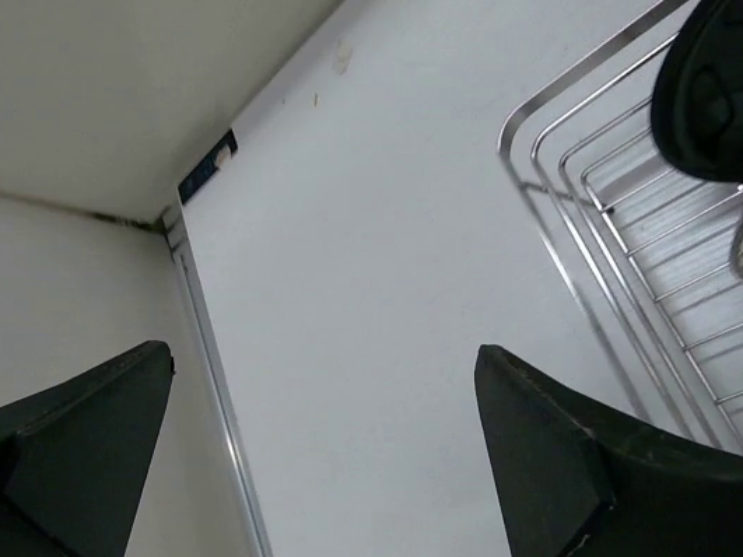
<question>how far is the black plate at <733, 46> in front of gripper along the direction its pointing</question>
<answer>Approx. 12.8 centimeters</answer>
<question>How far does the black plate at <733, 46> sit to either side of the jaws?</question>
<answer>15.8 centimeters to the right</answer>
